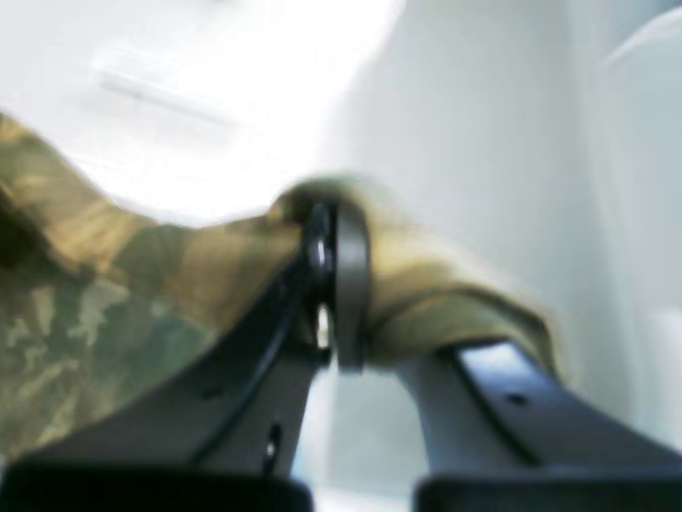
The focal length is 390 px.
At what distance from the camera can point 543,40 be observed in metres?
0.574

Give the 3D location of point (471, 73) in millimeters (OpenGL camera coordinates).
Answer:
(189, 263, -552)

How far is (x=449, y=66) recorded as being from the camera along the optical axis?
1.812 feet

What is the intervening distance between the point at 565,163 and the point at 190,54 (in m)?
0.529

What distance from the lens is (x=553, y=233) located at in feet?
1.663

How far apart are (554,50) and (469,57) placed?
0.139m

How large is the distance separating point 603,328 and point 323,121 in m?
0.449

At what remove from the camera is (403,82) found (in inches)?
21.26

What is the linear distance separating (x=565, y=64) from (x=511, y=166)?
0.646 ft

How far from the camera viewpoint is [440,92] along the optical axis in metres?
0.541

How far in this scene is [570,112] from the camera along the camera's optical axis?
548 millimetres

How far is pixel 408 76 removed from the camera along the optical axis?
543mm

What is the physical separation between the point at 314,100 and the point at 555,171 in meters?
0.346

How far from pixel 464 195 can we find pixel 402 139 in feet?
0.365

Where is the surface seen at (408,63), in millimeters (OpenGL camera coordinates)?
(97, 273, -548)

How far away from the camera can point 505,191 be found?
1.694 feet

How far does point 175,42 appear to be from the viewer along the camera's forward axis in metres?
0.518

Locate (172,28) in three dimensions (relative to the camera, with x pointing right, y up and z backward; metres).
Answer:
(-0.221, 0.299, -0.523)
